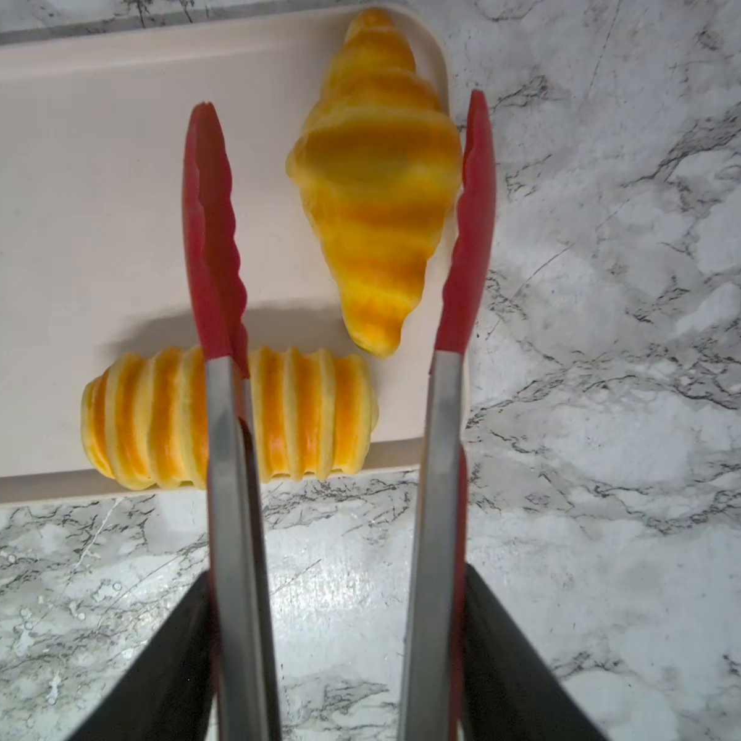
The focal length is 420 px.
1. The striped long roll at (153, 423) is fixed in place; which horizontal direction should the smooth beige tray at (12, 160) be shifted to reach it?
Right
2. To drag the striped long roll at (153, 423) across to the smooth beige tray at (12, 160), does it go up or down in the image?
Up
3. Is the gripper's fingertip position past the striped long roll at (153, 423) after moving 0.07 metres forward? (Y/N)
N
